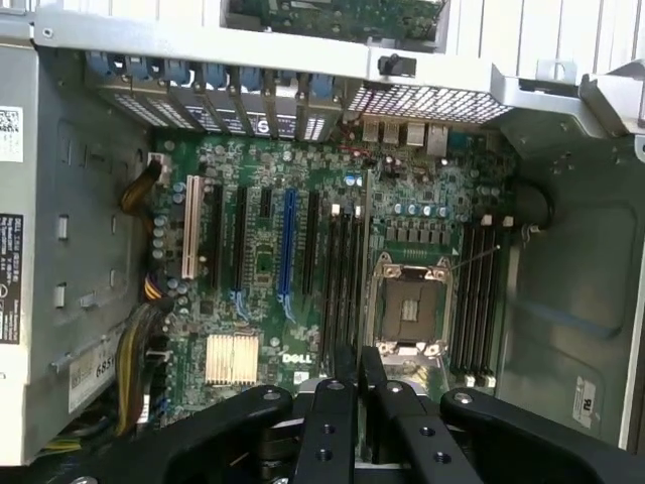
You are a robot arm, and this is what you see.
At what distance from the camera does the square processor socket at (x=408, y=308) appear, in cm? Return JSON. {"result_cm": 36.4}
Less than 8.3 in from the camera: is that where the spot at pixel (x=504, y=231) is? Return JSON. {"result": false}
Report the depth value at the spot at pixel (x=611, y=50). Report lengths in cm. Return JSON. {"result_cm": 39.0}
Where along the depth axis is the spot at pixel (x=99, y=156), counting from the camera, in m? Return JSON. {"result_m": 0.253}
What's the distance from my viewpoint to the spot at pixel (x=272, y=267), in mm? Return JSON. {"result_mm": 351}
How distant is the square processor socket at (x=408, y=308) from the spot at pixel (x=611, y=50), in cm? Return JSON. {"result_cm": 32.7}
